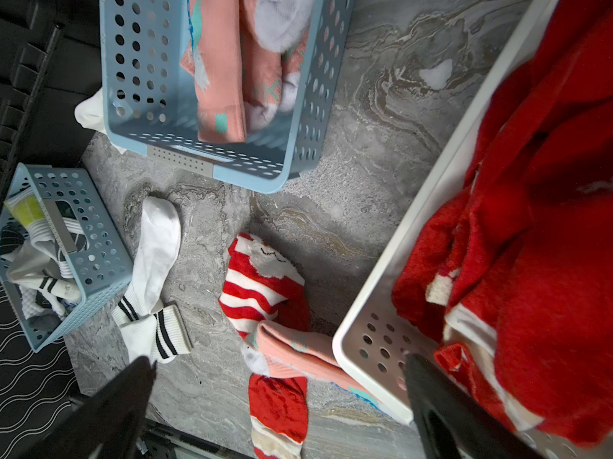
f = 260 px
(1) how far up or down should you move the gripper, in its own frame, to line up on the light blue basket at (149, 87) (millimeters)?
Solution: 88 millimeters up
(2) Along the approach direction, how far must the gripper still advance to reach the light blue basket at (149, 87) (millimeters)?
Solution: 252 millimeters
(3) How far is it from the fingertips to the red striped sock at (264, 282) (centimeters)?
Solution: 16 centimeters
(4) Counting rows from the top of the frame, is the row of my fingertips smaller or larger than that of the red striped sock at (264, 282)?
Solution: Larger
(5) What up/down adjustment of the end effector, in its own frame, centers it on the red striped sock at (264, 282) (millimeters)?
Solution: 75 millimeters down
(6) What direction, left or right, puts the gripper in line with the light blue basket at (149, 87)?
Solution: Left
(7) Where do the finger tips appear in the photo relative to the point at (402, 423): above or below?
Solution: Above
